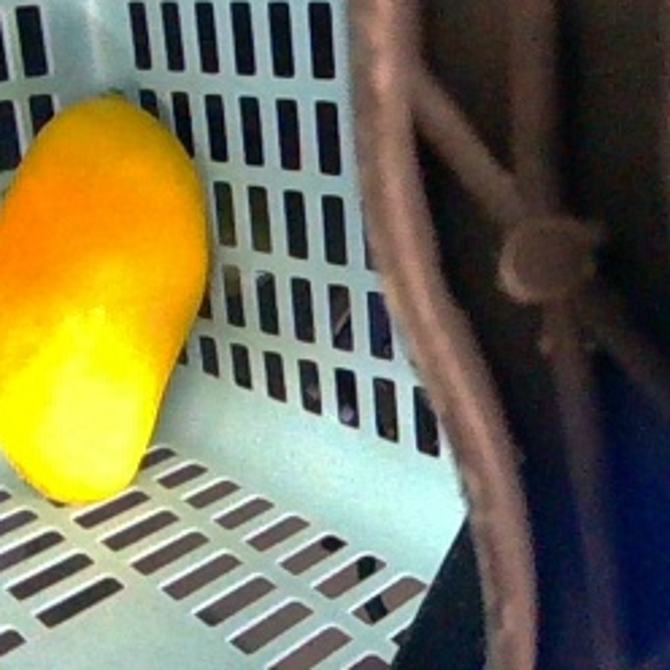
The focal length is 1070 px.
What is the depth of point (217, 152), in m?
0.306
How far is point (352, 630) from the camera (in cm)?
26.6
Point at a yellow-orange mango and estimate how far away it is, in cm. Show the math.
Position in the image: (93, 293)
Opposite edges: (20, 475), (150, 117)
Size in the image = √((150 - 20)² + (475 - 117)²) = 381 px
True size ≈ 10.8 cm
Distance = focal length × true size / size in the image = 1070 × 10.8 / 381 = 30.3 cm
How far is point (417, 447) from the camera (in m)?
0.292
